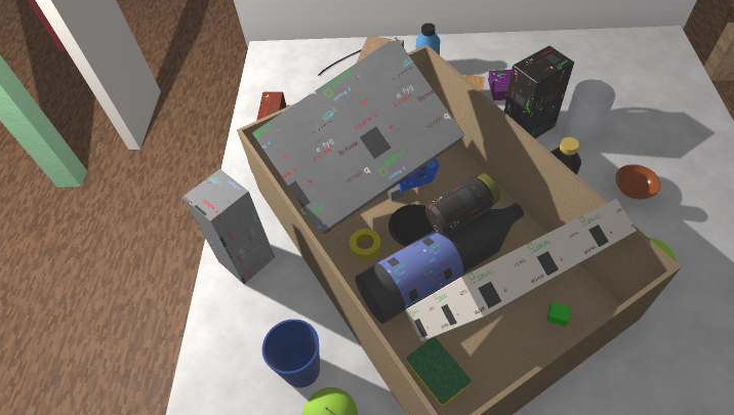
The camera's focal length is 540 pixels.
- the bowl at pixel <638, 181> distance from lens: 39.9 inches
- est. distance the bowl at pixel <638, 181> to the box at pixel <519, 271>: 19.6 inches
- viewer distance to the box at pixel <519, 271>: 26.2 inches
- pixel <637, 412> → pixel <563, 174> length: 14.6 inches
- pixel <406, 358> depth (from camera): 32.2 inches
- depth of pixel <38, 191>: 87.5 inches
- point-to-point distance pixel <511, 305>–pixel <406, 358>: 7.9 inches
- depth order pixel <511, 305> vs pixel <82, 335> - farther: pixel <82, 335>
